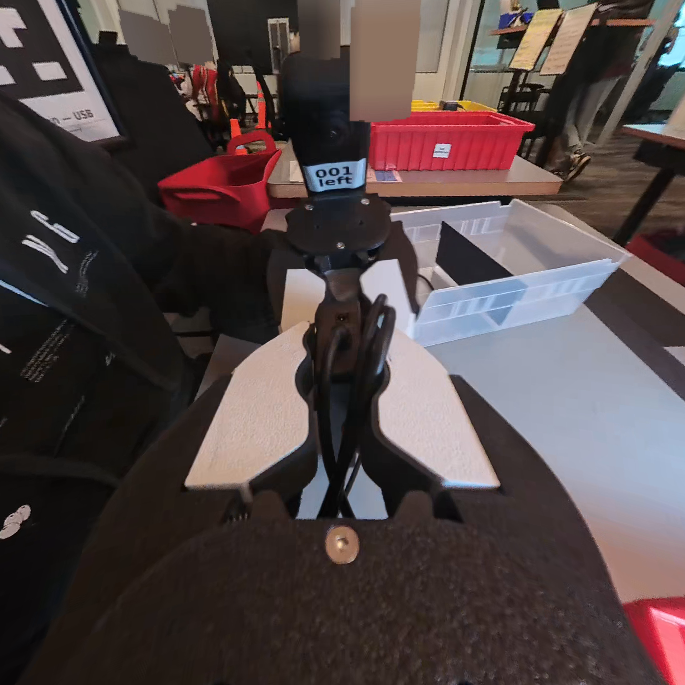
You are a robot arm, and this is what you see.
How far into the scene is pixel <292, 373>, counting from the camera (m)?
0.094
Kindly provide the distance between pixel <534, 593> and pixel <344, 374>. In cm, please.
7.5
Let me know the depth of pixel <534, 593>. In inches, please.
1.7
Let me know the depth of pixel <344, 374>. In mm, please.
108
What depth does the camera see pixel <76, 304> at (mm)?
248
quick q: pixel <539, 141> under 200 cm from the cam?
nope
